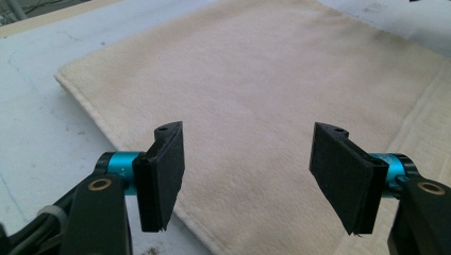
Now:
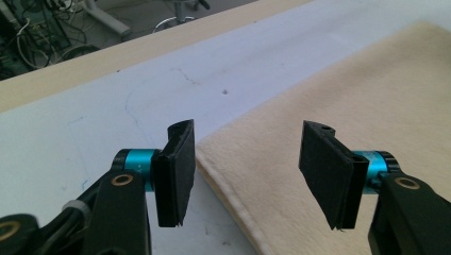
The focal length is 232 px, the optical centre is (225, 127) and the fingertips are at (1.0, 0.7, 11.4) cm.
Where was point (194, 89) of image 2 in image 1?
[76, 44]
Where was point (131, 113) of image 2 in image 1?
[13, 64]
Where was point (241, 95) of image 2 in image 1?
[116, 43]
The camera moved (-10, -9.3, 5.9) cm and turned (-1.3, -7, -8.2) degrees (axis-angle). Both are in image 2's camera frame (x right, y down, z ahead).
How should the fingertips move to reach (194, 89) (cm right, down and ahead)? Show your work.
Same point in image 1: (76, 44)
Lens distortion: small
With the camera's turn undone = (76, 44) rotated by (1.3, 7, 8.2) degrees = (125, 26)
Disparity in x = 125 - 194 = -69 px
Pixels from centre = 125 - 225 = -100 px
Depth = (focal length * move right - pixels from centre * move ahead) / disparity = (232 * (-10) - (-100) * 5.9) / (-69) = (-2320 - (-590)) / (-69) = -1730 / (-69) = 25.1 cm
Right of the camera = (x - centre x) * depth / focal length = (194 - 225) * 25.1 / 232 = -3.4 cm
Down from the camera = (y - centre y) * depth / focal length = (89 - 127) * 25.1 / 232 = -4.1 cm
From the fingertips = (right, down, depth) - fingertips = (-3.4, -4.1, 25.1) - (1.0, 0.7, 11.4) = (-4.4, -4.8, 13.7) cm
Would closing now pinch that exact spot? no
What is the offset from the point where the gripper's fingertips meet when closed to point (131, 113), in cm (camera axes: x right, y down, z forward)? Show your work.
Same point in image 1: (13, 64)
Lens distortion: small
With the camera's turn undone = (13, 64) rotated by (1.3, 7, 8.2) degrees = (69, 39)
Disparity in y = 39 - 113 = -74 px
Pixels from centre = 39 - 127 = -88 px
Depth = (focal length * move down - pixels from centre * move ahead) / disparity = (232 * (-9.3) - (-88) * 5.9) / (-74) = (-2157.6 - (-519.2)) / (-74) = -1638.4 / (-74) = 22.1 cm
Right of the camera = (x - centre x) * depth / focal length = (131 - 225) * 22.1 / 232 = -9.0 cm
Down from the camera = (y - centre y) * depth / focal length = (113 - 127) * 22.1 / 232 = -1.3 cm
From the fingertips = (right, down, depth) - fingertips = (-9.0, -1.3, 22.1) - (1.0, 0.7, 11.4) = (-10.0, -2.0, 10.7) cm
Would closing now pinch that exact spot? no
